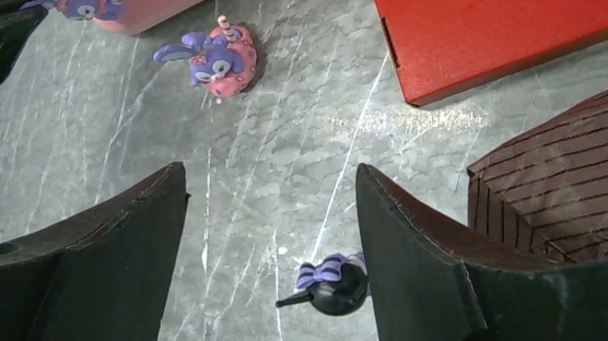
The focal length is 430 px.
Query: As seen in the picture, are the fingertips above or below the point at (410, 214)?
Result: Above.
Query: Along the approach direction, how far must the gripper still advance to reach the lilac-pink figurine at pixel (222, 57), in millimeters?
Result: Approximately 168 millimeters.
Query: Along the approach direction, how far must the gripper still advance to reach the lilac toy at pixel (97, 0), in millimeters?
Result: Approximately 264 millimeters.
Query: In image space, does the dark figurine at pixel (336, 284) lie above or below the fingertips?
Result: Below.
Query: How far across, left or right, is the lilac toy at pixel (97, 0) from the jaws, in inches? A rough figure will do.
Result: Left by 7 inches.
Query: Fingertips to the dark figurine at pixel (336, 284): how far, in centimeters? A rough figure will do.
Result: Approximately 12 centimeters.
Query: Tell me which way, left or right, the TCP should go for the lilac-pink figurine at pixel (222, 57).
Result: Left.
